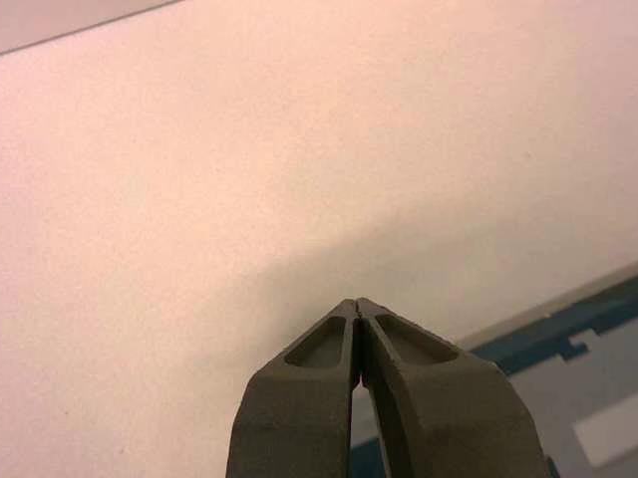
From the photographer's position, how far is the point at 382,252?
0.356 metres

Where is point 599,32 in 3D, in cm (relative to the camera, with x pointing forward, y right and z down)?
(40.4, 26.9, -19.9)

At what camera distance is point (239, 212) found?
364 mm

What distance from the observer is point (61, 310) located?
0.346m

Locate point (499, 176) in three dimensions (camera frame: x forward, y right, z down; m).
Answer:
(0.369, 0.156, -0.054)

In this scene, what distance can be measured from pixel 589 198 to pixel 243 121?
12.10 inches

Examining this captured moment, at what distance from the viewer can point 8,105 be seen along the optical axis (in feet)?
1.276

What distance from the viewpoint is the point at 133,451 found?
320mm

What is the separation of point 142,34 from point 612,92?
44.0cm

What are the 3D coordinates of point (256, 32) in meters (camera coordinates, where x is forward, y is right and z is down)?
(0.405, -0.058, -0.195)

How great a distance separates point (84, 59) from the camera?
15.70 inches

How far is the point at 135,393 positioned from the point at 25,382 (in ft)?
0.279

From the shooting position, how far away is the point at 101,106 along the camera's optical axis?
388 millimetres

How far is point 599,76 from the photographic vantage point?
39.2 centimetres

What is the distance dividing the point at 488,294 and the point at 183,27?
1.201 feet

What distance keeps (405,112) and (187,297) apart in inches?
9.68

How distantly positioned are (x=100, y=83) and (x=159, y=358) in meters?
0.254

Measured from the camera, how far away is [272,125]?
1.253 feet
